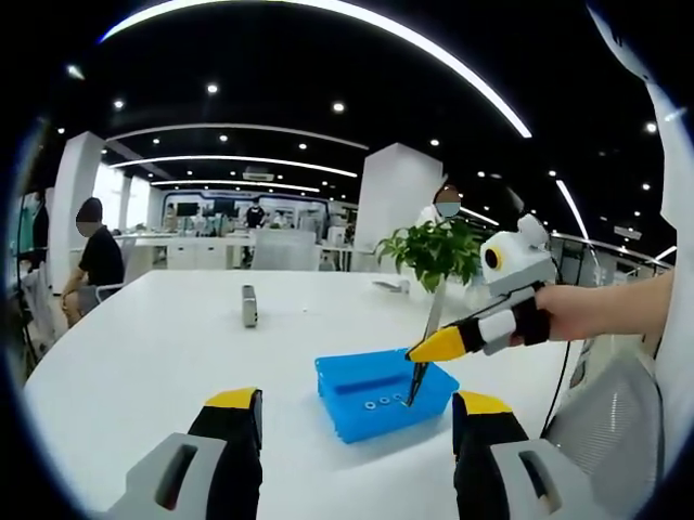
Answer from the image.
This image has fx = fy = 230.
[INFO] camera-to-potted plant at [433, 248] distance: 71 centimeters
[INFO] the surface at [319, 310] depth from viewpoint: 64 centimeters
[INFO] proximity winner the surface at [402, 236] vs the surface at [370, 233]: the surface at [402, 236]
[INFO] the surface at [407, 451] distance from lens: 21 centimeters
[INFO] the potted plant at [433, 248] to the surface at [345, 431] dist: 62 centimeters
[INFO] more distant: the surface at [235, 275] or the surface at [345, 431]: the surface at [235, 275]
